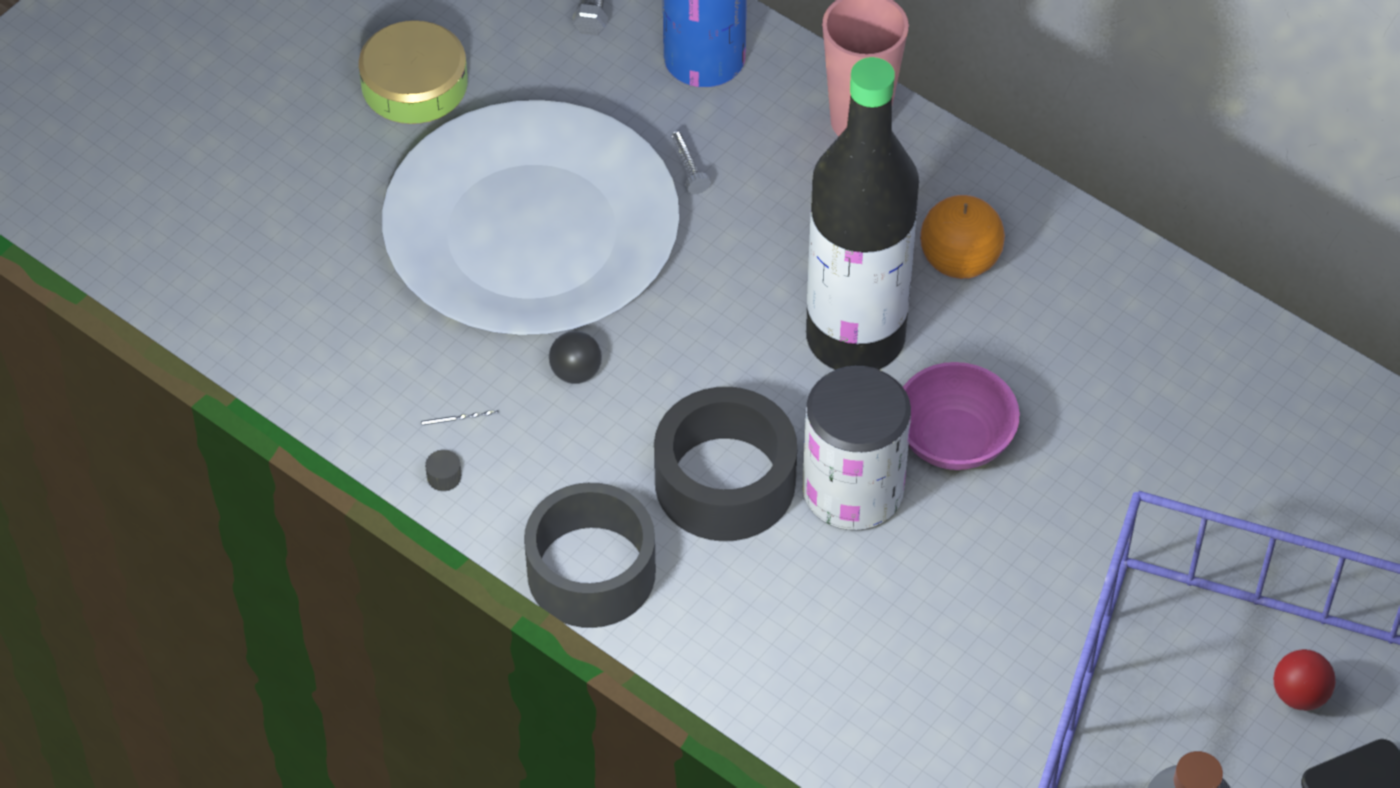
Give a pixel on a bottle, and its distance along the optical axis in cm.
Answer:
[862, 232], 227.5 cm

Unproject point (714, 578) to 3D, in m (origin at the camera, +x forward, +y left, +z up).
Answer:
(2.315, -0.010, -0.133)

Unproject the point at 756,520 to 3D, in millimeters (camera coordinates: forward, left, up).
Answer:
(2319, -41, -91)

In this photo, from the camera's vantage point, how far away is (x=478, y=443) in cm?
238.2

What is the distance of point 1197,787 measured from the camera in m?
2.05

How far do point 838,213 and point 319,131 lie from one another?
19.59 inches

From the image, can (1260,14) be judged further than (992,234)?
Yes

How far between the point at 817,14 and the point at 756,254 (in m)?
0.59

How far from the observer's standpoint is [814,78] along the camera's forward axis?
2584 mm

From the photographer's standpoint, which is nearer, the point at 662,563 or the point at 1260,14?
the point at 662,563

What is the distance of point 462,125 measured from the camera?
2.53 m

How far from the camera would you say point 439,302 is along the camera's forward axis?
7.970ft

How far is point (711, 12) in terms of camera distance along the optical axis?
2.50m

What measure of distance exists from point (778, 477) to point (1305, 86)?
0.63 m

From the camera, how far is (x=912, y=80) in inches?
117.55

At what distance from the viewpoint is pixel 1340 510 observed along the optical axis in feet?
7.70

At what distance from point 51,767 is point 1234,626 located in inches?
35.19

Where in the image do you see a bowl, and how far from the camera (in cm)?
(960, 415), 239.1 cm

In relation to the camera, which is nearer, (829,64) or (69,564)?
(69,564)
